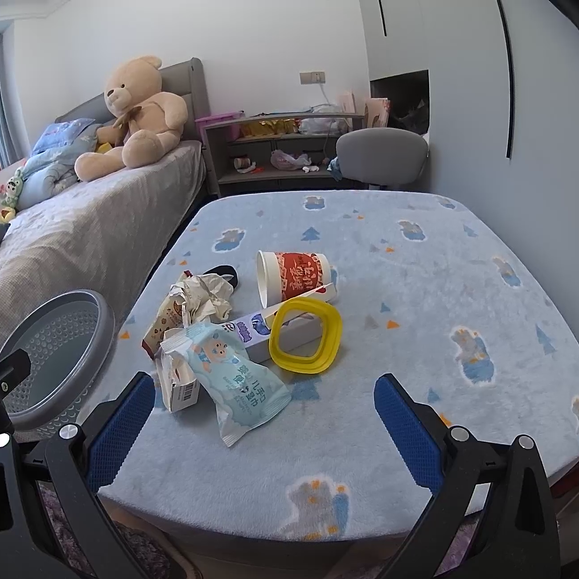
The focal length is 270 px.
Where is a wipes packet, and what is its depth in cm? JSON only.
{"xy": [248, 395], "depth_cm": 21.9}
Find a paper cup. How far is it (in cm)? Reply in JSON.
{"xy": [290, 274], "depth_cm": 30.8}
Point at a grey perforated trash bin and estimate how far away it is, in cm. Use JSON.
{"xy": [67, 337], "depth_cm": 42.8}
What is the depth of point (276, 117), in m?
1.192
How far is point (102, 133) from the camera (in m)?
1.375
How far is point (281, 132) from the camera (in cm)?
156.9
